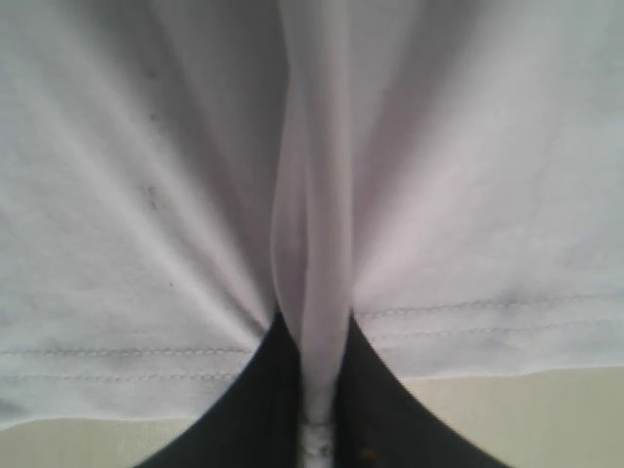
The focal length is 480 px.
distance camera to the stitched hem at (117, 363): 14.4 centimeters
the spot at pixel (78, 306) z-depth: 13.4 centimeters
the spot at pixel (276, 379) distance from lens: 8.5 centimeters
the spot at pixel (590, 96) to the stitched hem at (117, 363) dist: 14.4 centimeters
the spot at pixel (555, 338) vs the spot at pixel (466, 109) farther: the spot at pixel (555, 338)
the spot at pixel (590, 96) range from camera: 11.1 centimeters
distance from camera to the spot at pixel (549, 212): 12.5 centimeters
